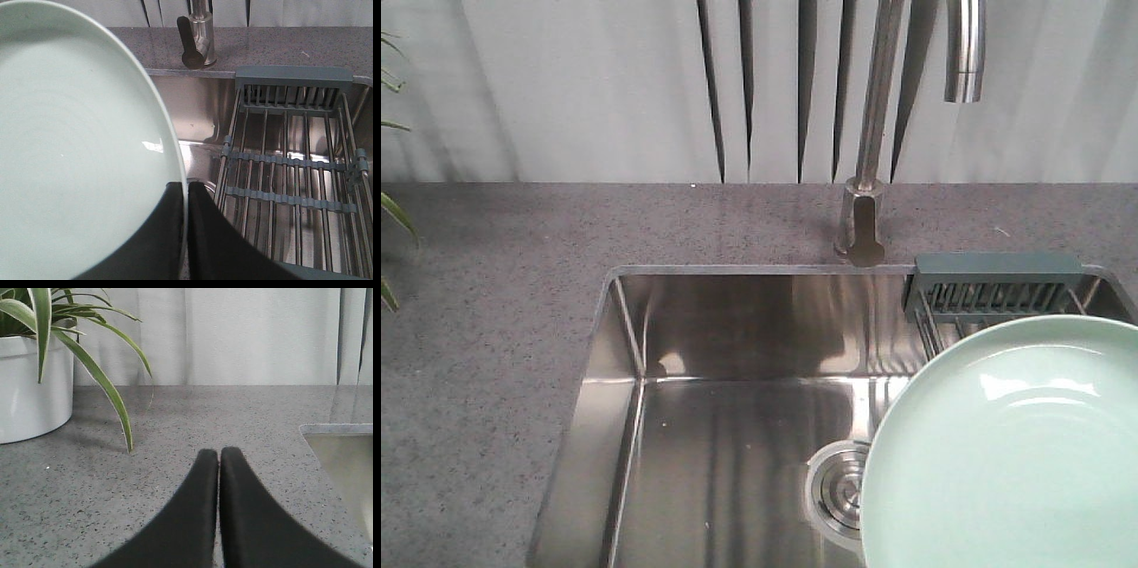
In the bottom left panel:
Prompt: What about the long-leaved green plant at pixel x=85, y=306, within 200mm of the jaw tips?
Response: no

